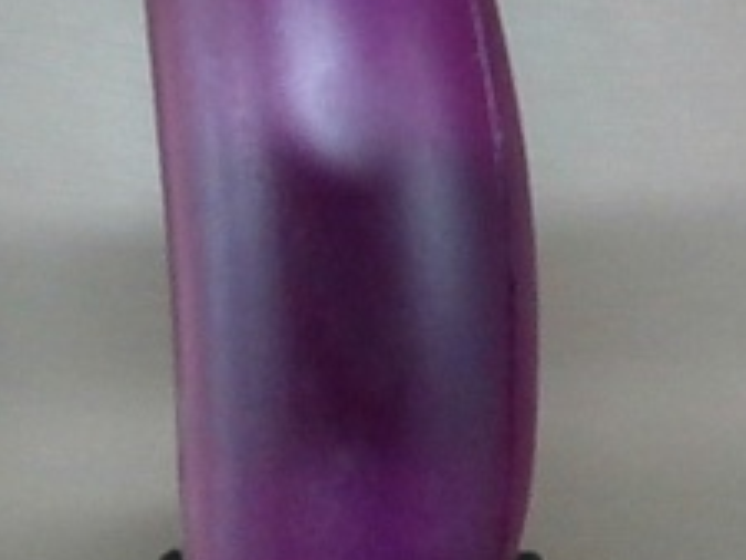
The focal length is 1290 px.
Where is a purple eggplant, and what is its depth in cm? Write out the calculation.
Pixel: (333, 91)
Edge pixels: (175, 297), (532, 284)
Size in pixels = √((532 − 175)² + (297 − 284)²) = 357 px
Real size ≈ 3.7 cm
Depth = focal length × real size / size in pixels = 1290 × 3.7 / 357 = 13.4 cm
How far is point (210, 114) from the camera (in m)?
0.127
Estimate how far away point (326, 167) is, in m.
0.123
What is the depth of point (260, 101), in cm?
12.4
